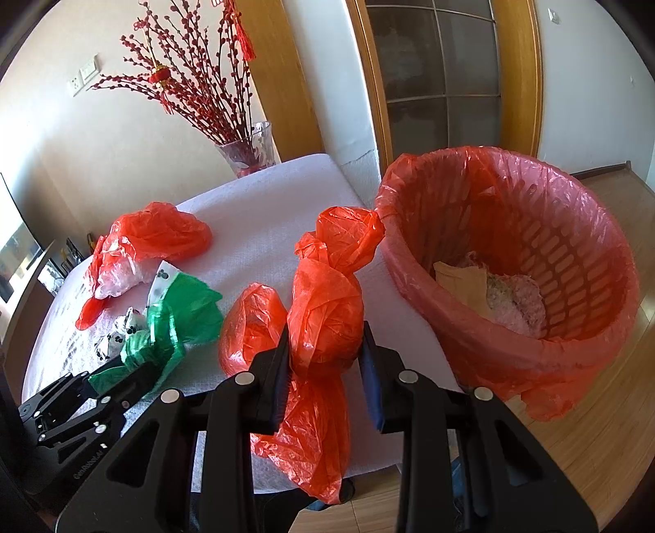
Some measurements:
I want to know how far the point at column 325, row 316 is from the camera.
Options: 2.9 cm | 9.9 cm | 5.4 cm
9.9 cm
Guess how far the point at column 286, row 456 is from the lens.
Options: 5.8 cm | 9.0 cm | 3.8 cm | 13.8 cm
9.0 cm
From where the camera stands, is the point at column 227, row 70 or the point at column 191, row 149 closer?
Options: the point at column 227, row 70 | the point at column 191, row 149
the point at column 227, row 70
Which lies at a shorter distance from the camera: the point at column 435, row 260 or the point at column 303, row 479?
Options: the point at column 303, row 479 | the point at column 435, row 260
the point at column 303, row 479
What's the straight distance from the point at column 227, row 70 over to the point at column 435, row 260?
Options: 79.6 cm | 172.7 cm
79.6 cm
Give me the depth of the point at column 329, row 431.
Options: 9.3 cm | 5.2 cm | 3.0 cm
9.3 cm
